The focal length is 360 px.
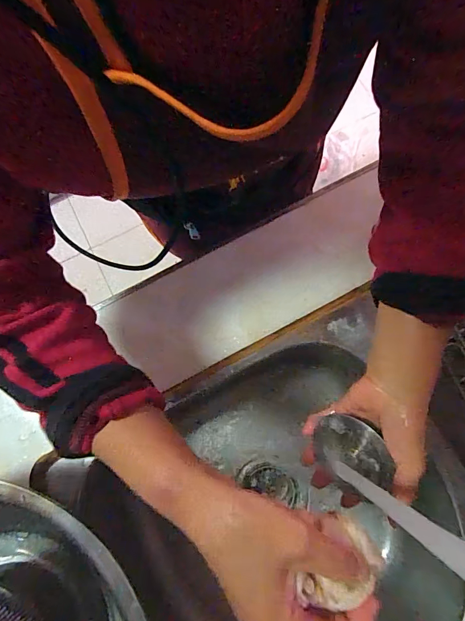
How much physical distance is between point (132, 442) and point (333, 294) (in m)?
0.286

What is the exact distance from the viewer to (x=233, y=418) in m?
0.556

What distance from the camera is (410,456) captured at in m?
0.292

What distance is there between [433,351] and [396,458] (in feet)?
0.307

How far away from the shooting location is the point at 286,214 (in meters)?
0.441

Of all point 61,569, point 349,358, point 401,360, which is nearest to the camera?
point 401,360

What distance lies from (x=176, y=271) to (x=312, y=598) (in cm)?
32.4

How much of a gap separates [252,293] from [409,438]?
0.217 metres

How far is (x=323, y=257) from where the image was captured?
428 mm

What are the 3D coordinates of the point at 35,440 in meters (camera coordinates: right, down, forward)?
(-0.218, 0.143, 0.400)

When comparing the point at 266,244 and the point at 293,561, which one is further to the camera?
the point at 266,244

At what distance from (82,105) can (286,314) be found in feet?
0.983

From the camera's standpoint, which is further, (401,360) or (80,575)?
(80,575)

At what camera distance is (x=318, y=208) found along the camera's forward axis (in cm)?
43.5

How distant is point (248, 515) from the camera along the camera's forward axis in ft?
0.669

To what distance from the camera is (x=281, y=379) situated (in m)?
0.561

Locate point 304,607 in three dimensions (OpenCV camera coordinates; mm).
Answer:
(40, 165, 202)

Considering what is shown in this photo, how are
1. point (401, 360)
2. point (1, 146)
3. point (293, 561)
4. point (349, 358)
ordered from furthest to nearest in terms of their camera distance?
point (349, 358)
point (401, 360)
point (293, 561)
point (1, 146)

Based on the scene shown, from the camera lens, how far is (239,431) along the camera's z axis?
1.802ft

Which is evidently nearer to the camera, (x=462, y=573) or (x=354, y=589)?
(x=354, y=589)

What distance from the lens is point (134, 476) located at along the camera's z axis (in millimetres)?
220

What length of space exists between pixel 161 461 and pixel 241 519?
0.056 metres

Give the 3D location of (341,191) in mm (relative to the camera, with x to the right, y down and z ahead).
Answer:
(130, -142, 432)
